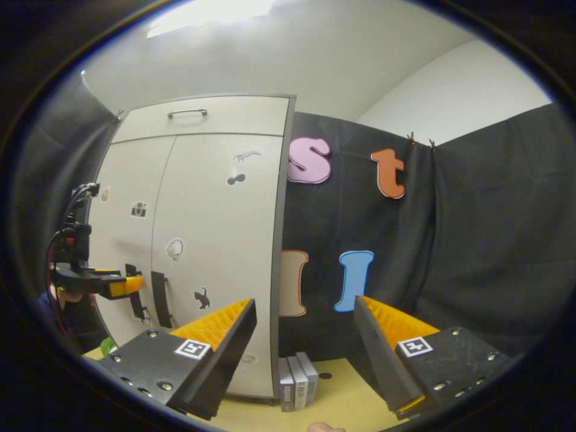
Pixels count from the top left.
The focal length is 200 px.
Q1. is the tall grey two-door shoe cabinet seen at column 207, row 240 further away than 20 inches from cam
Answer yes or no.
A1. no

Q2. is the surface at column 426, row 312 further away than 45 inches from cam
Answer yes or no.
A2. no

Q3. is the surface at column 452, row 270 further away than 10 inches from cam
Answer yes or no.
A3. yes

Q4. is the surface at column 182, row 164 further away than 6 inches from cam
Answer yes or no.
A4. yes

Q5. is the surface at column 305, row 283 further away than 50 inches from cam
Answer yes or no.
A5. no

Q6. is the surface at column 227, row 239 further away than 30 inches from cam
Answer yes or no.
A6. no

